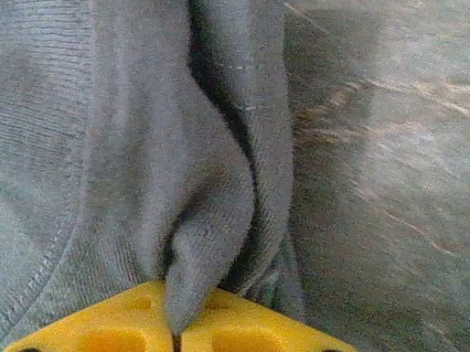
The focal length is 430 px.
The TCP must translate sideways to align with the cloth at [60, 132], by 24 mm to the left.
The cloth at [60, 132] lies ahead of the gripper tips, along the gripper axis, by 8 mm.
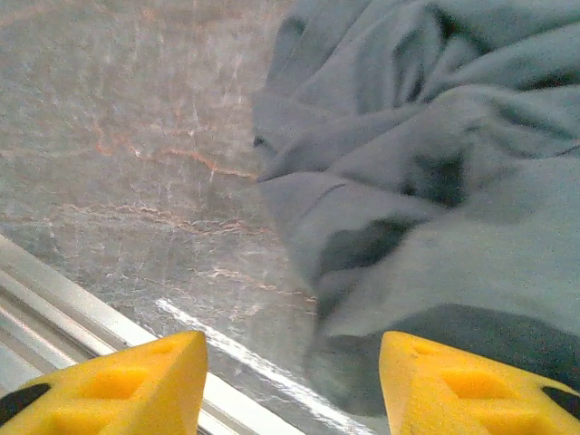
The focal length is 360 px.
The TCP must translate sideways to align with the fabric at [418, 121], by 51 mm to the right.
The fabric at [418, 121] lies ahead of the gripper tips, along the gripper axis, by 80 mm.
